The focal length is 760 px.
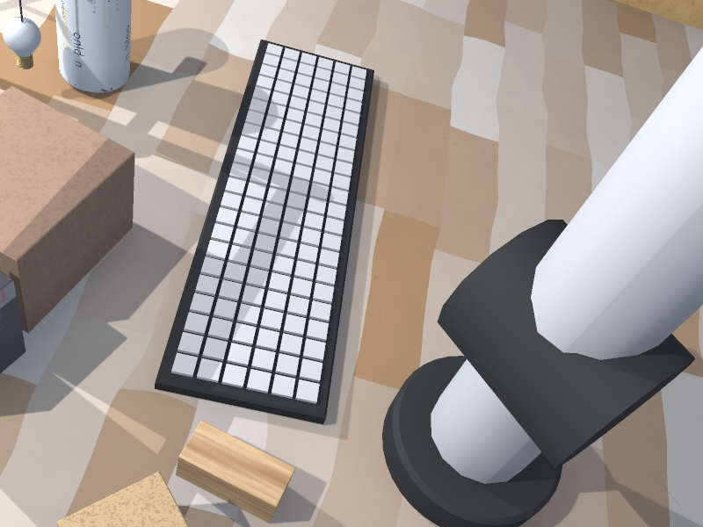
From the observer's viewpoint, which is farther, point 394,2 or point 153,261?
point 394,2

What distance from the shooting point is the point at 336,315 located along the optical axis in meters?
0.630

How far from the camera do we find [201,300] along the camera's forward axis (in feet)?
1.980

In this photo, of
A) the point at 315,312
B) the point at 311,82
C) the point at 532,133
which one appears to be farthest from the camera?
the point at 532,133

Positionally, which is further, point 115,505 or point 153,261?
point 153,261

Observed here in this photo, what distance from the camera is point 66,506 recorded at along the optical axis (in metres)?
0.502

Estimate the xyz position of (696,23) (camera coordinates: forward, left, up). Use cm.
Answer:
(111.2, -50.7, 35.3)

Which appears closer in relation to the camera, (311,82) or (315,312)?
(315,312)

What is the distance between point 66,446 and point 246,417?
0.128 meters

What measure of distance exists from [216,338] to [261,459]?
11.3cm

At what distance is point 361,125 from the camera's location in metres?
0.783

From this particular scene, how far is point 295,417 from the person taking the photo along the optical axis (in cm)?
57.7

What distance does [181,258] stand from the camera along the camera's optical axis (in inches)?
25.35

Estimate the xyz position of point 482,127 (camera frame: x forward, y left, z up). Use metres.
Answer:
(0.852, -0.148, 0.153)

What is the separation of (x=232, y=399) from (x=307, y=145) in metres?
0.283

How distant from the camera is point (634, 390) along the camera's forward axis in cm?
40.4

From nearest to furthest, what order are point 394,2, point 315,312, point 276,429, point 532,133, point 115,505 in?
1. point 115,505
2. point 276,429
3. point 315,312
4. point 532,133
5. point 394,2

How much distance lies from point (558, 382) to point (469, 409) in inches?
3.90

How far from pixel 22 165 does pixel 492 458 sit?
0.392 meters

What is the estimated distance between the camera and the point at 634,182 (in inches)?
13.88

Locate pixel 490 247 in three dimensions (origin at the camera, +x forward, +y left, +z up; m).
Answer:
(0.742, -0.137, 0.016)

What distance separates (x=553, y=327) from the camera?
0.417 meters

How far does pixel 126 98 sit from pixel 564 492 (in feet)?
1.768
